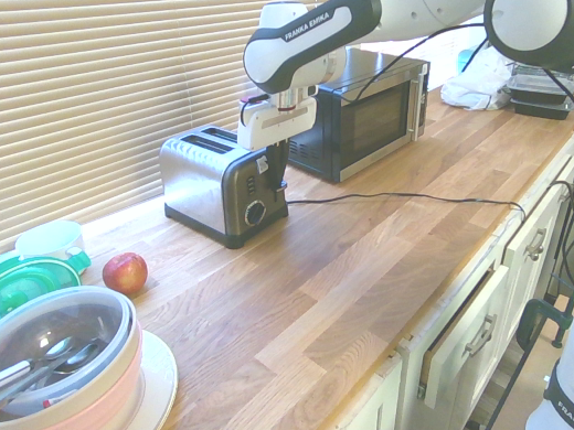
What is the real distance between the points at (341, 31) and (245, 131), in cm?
29.4
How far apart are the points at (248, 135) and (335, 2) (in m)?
0.305
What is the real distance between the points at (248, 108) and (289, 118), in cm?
10.6
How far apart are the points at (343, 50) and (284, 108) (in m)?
0.167
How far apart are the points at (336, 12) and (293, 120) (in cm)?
33.2
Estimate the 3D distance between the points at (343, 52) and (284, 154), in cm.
25.8
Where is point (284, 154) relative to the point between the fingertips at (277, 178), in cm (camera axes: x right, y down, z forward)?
1.6, -4.7, -2.5
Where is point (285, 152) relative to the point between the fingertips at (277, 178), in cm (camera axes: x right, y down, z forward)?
1.8, -5.2, -2.4
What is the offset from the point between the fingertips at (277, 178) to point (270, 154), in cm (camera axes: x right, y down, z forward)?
-0.9, -4.6, -3.8
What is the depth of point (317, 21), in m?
0.597
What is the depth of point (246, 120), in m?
0.792
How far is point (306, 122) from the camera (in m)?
0.924
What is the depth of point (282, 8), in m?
0.752
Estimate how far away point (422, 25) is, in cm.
56.5
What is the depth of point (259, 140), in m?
0.820
